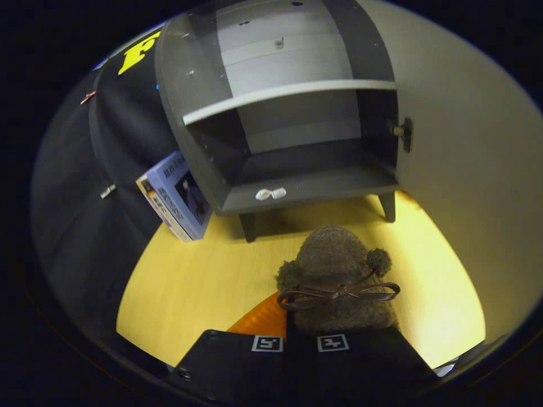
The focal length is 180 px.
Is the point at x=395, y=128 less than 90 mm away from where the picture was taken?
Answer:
no
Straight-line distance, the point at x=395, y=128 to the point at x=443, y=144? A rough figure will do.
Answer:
It's about 102 mm.
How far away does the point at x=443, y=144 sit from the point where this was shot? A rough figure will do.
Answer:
Close to 114 mm.
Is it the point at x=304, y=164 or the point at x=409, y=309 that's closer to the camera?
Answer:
The point at x=409, y=309, it seems.
